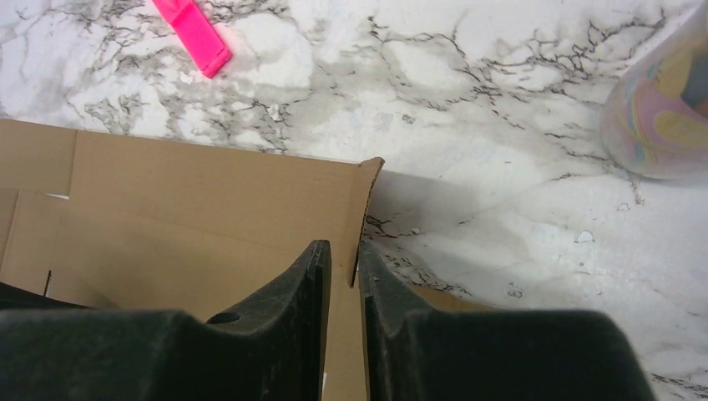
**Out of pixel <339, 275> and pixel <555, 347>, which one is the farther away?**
Pixel <339, 275>.

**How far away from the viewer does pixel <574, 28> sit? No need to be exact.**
18cm.

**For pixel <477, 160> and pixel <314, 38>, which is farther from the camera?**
Pixel <314, 38>.

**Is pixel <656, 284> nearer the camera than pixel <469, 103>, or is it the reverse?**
Pixel <656, 284>.

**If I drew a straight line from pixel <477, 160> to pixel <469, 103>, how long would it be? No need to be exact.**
3cm.

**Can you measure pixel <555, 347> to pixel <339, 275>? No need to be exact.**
18cm.

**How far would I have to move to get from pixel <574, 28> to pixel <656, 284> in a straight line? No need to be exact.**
13cm.

